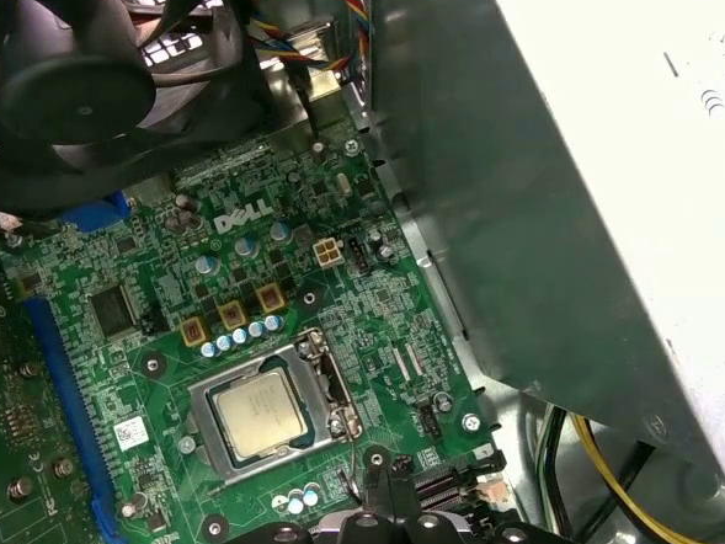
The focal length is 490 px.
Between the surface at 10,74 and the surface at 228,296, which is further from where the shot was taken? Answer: surface at 228,296
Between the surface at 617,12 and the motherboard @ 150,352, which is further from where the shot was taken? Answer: motherboard @ 150,352
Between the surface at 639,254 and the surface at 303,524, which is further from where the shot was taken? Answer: surface at 303,524
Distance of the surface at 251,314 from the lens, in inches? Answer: 8
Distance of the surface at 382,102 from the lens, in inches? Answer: 8
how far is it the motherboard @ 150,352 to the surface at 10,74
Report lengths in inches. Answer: 5
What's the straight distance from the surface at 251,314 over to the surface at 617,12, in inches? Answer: 7
